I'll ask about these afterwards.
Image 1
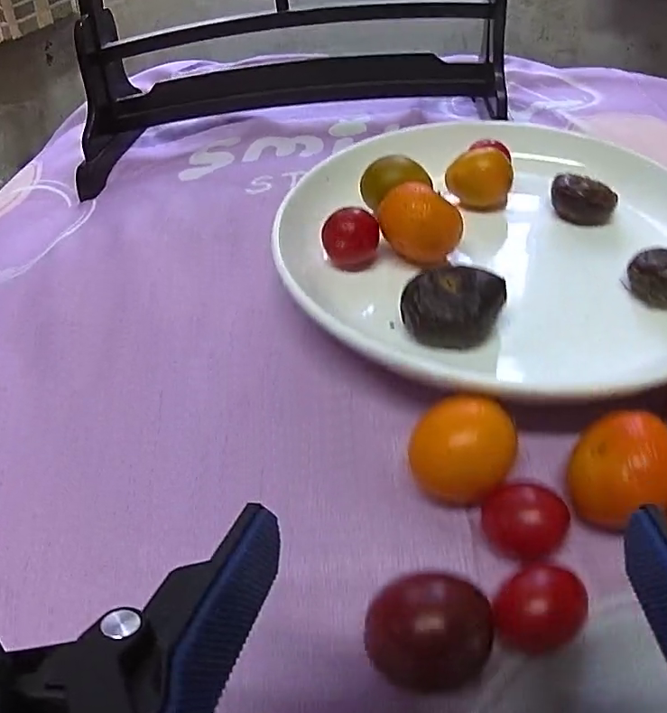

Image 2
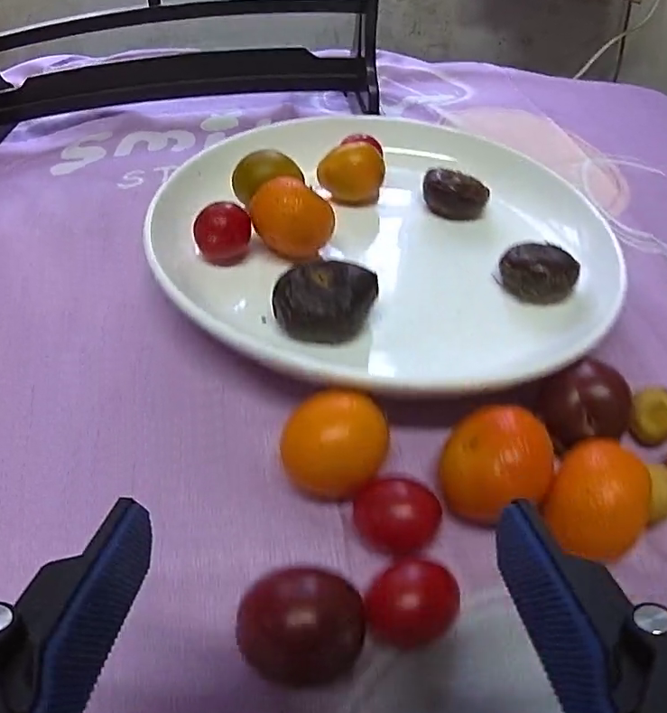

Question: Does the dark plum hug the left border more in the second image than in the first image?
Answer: Yes.

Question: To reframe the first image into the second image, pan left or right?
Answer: Right.

